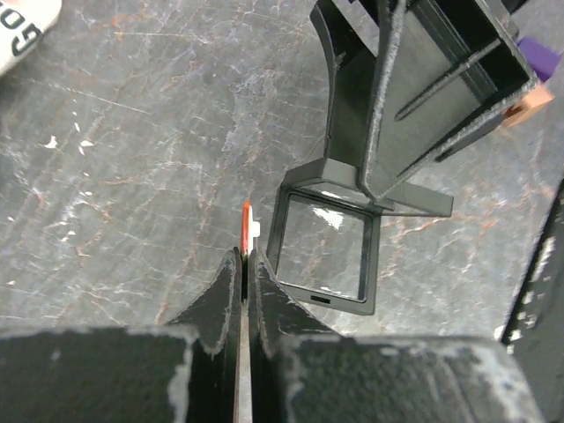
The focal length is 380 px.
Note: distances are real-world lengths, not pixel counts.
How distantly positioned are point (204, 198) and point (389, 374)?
25.8 centimetres

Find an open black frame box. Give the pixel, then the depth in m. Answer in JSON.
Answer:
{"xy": [326, 251], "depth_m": 0.283}

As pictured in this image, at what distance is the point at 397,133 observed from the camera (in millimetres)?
170

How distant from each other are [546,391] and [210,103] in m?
0.325

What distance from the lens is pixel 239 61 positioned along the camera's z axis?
1.114ft

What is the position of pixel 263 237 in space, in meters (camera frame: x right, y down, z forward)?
(-0.014, 0.019, 0.277)

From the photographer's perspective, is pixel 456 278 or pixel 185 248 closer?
pixel 185 248

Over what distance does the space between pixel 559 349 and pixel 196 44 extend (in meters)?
0.376

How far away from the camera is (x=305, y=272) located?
10.77 inches

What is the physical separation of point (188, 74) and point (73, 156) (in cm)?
11.8

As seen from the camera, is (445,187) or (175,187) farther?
(445,187)

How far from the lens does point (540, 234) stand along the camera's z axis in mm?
327

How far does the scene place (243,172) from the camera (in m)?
0.296

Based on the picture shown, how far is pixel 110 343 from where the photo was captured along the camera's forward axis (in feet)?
0.105

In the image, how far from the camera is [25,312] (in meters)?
0.226

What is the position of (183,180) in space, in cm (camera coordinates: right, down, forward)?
(-7.5, -2.4, 28.3)

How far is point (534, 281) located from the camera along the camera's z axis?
12.12 inches

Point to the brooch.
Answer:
(246,225)

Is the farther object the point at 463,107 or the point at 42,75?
the point at 42,75
